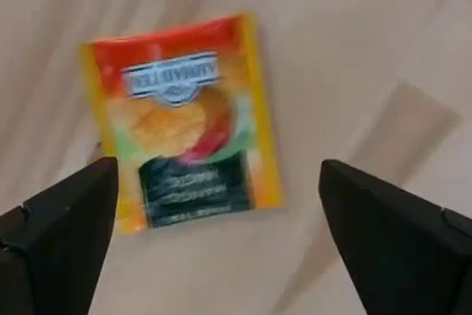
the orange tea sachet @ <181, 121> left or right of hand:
left
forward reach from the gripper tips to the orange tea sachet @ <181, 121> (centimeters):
4
